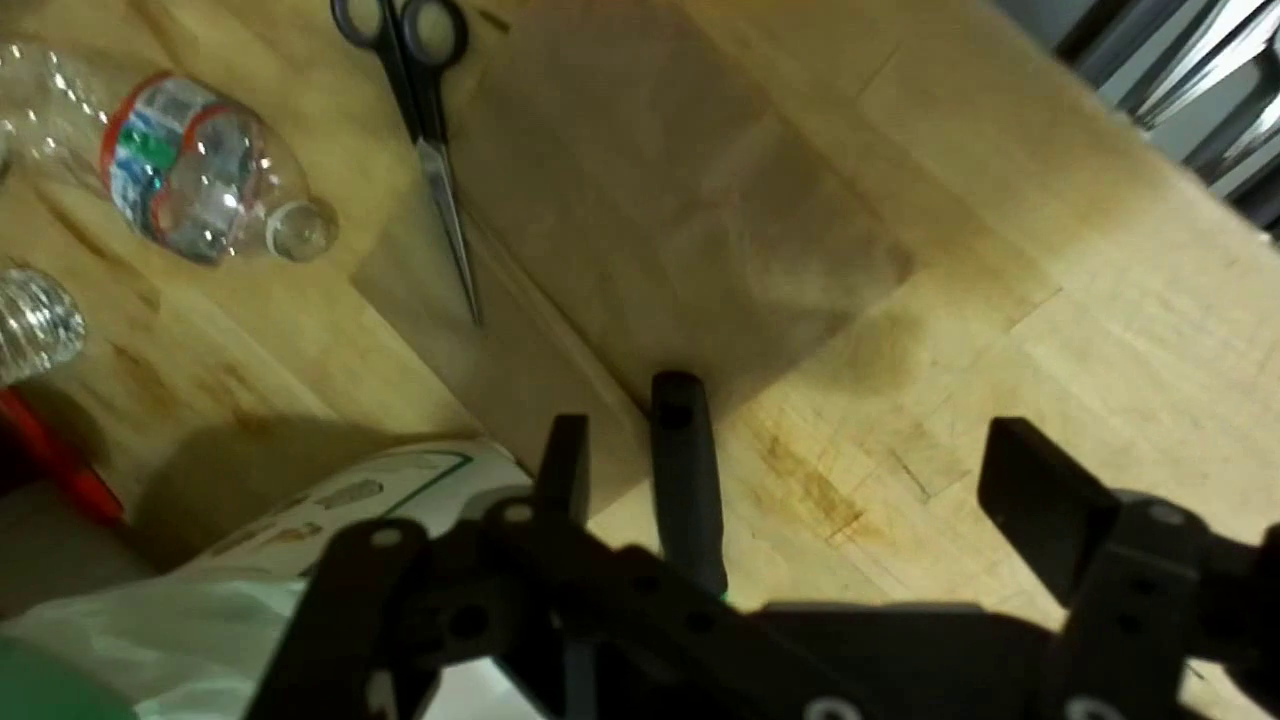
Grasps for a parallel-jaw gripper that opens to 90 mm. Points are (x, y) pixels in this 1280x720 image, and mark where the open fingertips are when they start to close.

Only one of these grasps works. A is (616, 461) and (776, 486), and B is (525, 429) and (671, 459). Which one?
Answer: A

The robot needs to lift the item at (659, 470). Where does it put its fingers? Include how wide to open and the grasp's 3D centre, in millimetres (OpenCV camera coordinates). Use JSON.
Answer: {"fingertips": [[640, 467], [747, 482]], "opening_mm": 50, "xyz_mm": [21, 49, 325]}

